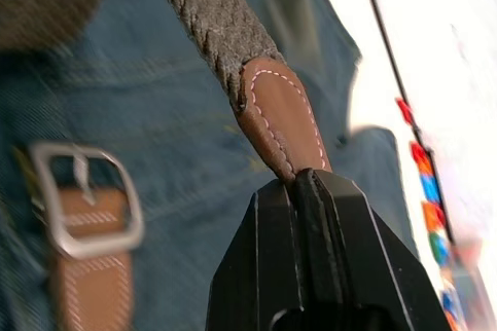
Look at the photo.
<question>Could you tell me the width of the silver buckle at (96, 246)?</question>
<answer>38 millimetres</answer>
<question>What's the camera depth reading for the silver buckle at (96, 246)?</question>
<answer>156 millimetres</answer>
